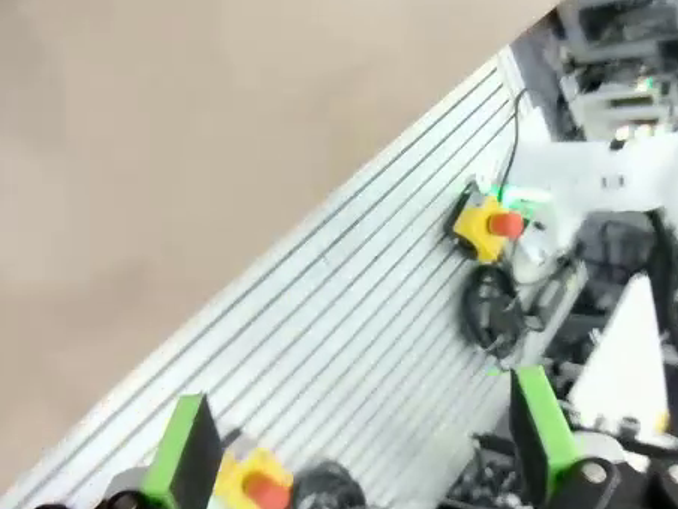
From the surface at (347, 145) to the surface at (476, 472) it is 26.8 inches.
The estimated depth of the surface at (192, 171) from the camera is 16.0 inches.
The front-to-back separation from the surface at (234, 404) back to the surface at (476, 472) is 11.7 inches.
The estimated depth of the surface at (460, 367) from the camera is 34.1 inches.
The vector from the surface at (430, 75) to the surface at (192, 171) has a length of 11.6 inches.
